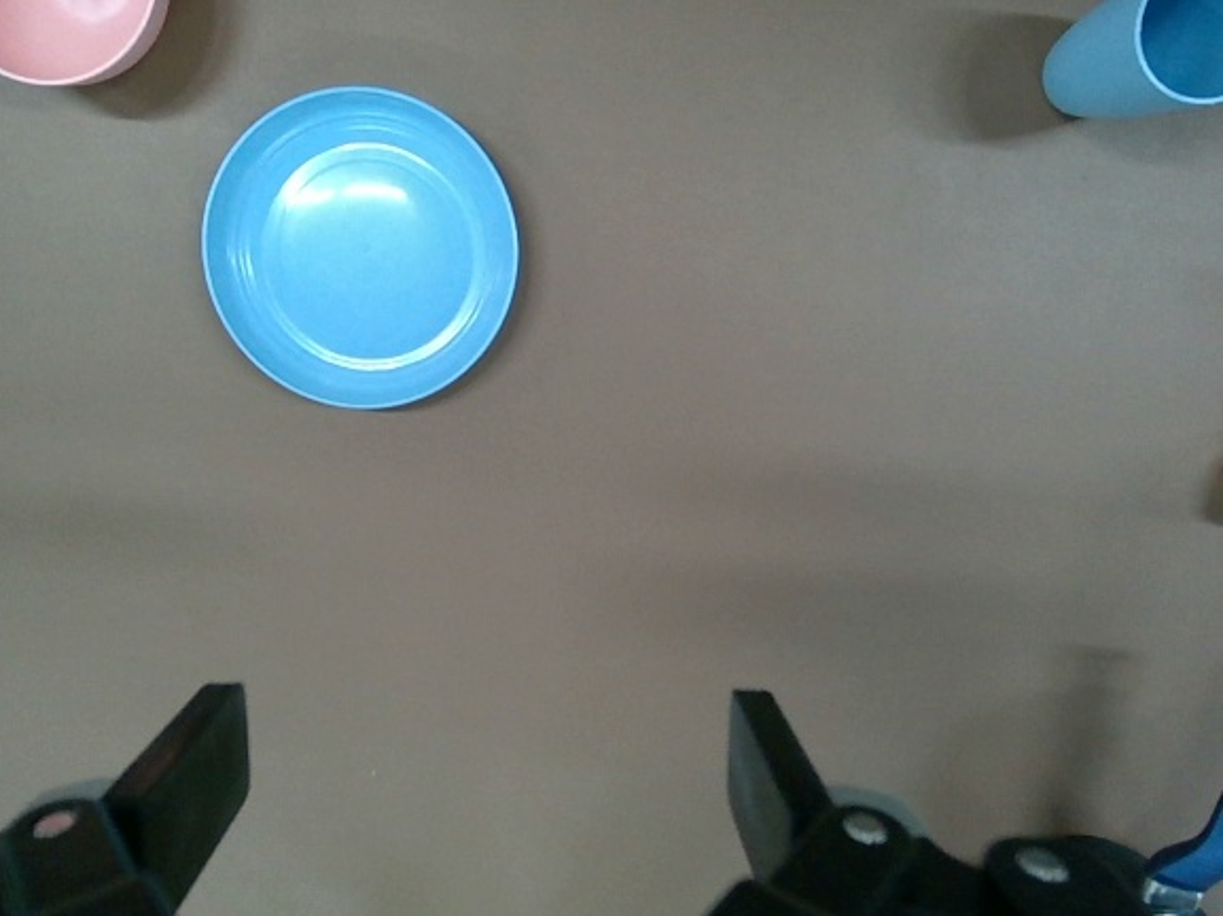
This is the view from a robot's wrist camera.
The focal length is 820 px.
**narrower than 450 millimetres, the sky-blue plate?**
yep

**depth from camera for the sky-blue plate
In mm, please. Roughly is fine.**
approx. 528 millimetres

